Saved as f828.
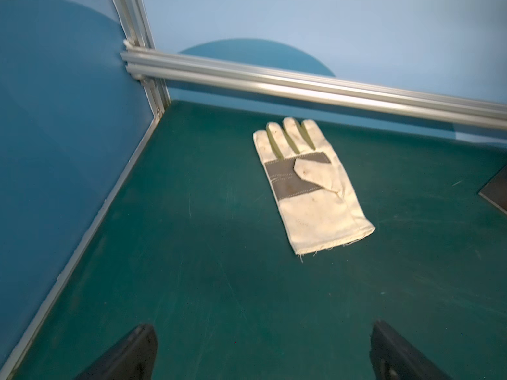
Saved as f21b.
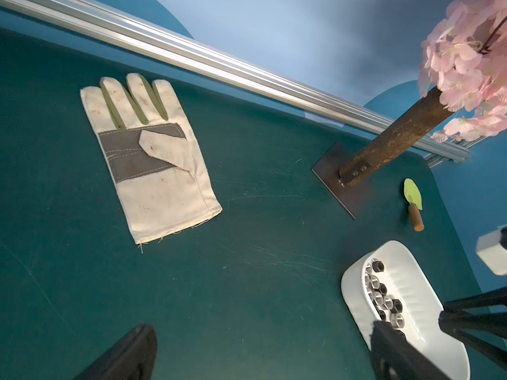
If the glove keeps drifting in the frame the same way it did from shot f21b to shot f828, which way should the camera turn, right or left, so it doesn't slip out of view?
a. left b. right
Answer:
b
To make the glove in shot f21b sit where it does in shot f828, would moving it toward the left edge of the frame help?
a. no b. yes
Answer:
a
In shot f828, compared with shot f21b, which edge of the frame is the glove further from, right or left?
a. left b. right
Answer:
a
